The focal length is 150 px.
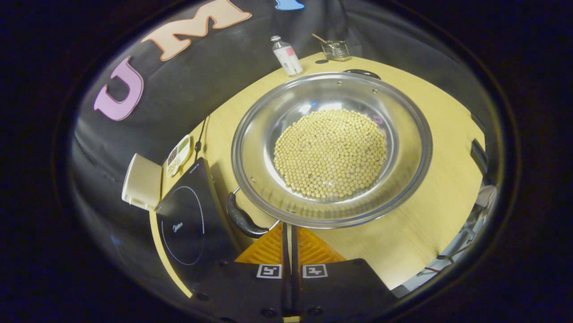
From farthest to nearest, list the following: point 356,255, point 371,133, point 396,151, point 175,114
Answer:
point 175,114
point 371,133
point 396,151
point 356,255

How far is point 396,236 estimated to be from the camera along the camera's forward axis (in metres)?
0.125

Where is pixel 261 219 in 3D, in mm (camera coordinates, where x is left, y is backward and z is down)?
(42, -214, 99)

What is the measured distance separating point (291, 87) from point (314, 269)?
27.8cm

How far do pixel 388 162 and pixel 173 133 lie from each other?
2.333 ft

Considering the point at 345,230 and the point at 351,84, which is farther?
the point at 351,84

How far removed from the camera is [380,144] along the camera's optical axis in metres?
0.177

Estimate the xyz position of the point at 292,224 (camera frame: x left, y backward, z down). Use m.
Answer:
(-0.005, -0.129, 0.066)

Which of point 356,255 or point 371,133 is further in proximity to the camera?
point 371,133

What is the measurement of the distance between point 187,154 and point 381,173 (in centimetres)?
51.2

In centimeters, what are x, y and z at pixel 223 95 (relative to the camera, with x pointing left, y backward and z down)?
(25.5, -46.5, -31.4)

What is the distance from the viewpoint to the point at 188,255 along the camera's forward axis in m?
0.169

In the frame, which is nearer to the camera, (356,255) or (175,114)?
(356,255)

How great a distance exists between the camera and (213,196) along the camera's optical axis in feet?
0.706

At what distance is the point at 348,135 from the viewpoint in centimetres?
20.2

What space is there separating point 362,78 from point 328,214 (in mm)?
237

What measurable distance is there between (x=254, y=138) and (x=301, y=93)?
12.6 centimetres

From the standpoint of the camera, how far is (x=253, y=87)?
46.4cm

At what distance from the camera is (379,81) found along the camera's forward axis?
0.501ft

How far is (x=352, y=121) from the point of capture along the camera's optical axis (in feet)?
0.681

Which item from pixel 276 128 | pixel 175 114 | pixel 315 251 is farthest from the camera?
pixel 175 114

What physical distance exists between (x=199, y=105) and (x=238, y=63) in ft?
0.781

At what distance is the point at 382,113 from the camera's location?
0.579 ft
